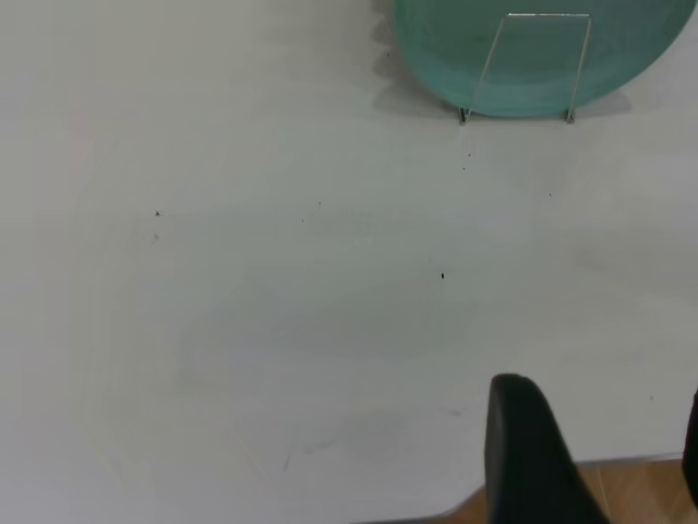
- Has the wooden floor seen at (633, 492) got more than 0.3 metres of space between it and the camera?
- Yes
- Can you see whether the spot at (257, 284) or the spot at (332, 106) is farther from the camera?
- The spot at (332, 106)
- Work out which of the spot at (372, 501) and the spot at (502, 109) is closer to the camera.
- The spot at (372, 501)
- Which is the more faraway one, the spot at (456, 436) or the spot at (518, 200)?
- The spot at (518, 200)
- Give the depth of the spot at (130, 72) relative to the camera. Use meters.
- Approximately 0.558 metres
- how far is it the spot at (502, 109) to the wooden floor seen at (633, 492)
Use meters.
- Approximately 0.287 metres
